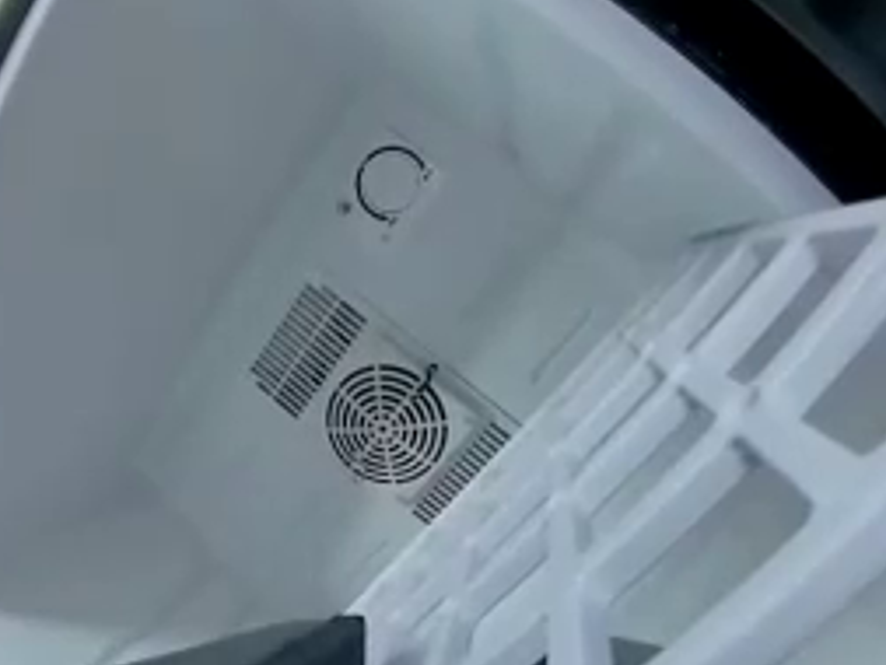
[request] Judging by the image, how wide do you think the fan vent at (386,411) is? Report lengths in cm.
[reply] About 7.9 centimetres
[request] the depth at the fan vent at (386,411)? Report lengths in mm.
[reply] About 332 millimetres
